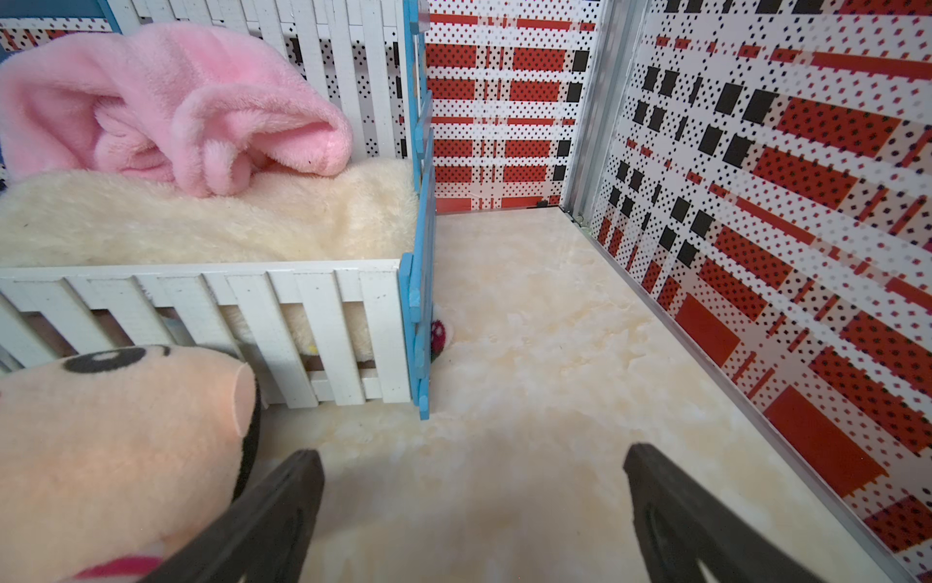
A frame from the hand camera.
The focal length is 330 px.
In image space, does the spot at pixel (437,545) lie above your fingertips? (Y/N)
N.

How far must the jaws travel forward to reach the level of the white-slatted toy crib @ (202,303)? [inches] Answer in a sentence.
In the pointing direction, the distance still to close between the jaws and the white-slatted toy crib @ (202,303) is 3 inches.

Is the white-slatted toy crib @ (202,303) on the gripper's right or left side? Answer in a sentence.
From the hand's current position, the white-slatted toy crib @ (202,303) is to the left.

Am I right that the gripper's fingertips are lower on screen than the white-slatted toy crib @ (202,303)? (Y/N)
Y.

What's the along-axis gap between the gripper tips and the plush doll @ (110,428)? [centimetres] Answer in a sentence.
In the pointing direction, the distance still to close between the jaws and the plush doll @ (110,428) is 2 centimetres.

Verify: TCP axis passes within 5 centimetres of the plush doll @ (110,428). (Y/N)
N

